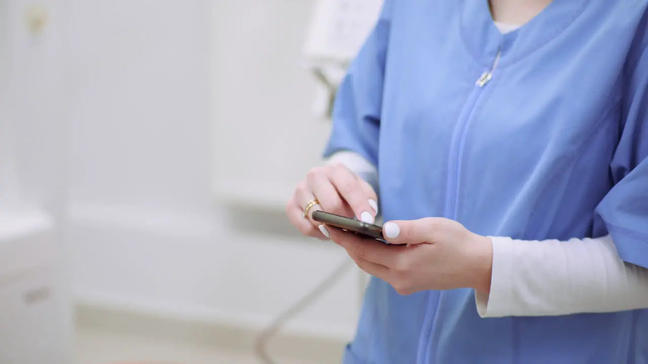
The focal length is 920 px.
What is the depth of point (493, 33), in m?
1.12
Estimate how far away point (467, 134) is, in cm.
109.9
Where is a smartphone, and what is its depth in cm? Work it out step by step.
Position in the image: (350, 225)
Edge pixels: (312, 214), (384, 237)
Size in the image = √((384 − 312)² + (237 − 214)²) = 76 px
Physical size ≈ 8.3 cm
Depth = focal length × physical size ÷ size in the image = 920 × 8.3 ÷ 76 = 100.5 cm
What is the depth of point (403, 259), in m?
1.05
